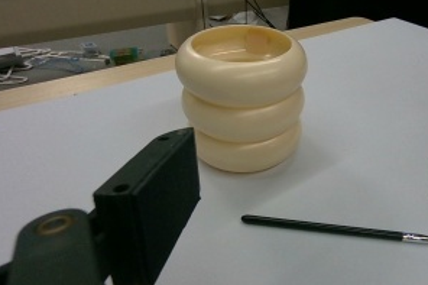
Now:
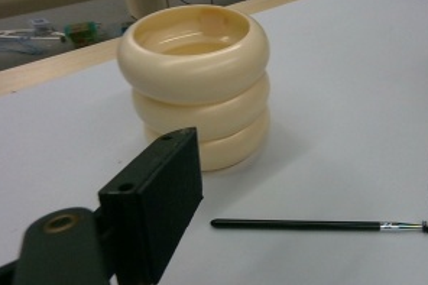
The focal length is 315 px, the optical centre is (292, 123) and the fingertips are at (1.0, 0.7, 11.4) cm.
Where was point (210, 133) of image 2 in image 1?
[246, 136]
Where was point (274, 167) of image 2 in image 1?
[302, 175]
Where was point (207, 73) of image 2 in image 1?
[251, 79]
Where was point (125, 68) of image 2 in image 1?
[180, 71]
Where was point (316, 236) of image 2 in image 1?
[340, 240]
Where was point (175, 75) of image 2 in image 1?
[224, 78]
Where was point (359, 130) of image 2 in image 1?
[385, 149]
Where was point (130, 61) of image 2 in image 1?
[186, 65]
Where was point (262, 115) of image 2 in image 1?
[294, 126]
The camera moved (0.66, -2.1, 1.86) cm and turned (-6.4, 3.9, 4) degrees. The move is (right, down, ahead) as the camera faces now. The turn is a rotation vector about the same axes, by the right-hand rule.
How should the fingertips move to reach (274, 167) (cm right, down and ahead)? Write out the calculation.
Same point in image 1: (302, 175)
Lens distortion: small
Corrected for the turn = (302, 175) rotated by (6.4, -3.9, -4) degrees = (283, 139)
Disparity in y = 139 - 167 = -28 px
Pixels from centre = 139 - 123 = 16 px
Depth = (focal length × move down - pixels from centre × move ahead) / disparity = (315 × (-2.1) - 16 × 1.86) / (-28) = (-661.5 - 29.76) / (-28) = -691.26 / (-28) = 24.7 cm
Right of the camera = (x - centre x) × depth / focal length = (274 - 292) × 24.7 / 315 = -1.4 cm
Down from the camera = (y - centre y) × depth / focal length = (167 - 123) × 24.7 / 315 = 3.5 cm
From the fingertips = (right, down, depth) - fingertips = (-1.4, 3.5, 24.7) - (1.0, 0.7, 11.4) = (-2.4, 2.8, 13.3) cm
Would closing now pinch that exact spot? no
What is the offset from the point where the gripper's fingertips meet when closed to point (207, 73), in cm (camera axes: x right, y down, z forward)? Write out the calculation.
Same point in image 1: (251, 79)
Lens distortion: small
Corrected for the turn = (251, 79) rotated by (6.4, -3.9, -4) degrees = (223, 46)
Disparity in y = 46 - 73 = -27 px
Pixels from centre = 46 - 123 = -77 px
Depth = (focal length × move down - pixels from centre × move ahead) / disparity = (315 × (-2.1) - (-77) × 1.86) / (-27) = (-661.5 - (-143.22)) / (-27) = -518.28 / (-27) = 19.2 cm
Right of the camera = (x - centre x) × depth / focal length = (207 - 292) × 19.2 / 315 = -5.2 cm
Down from the camera = (y - centre y) × depth / focal length = (73 - 123) × 19.2 / 315 = -3.0 cm
From the fingertips = (right, down, depth) - fingertips = (-5.2, -3.0, 19.2) - (1.0, 0.7, 11.4) = (-6.2, -3.7, 7.8) cm
Would closing now pinch that exact spot? no
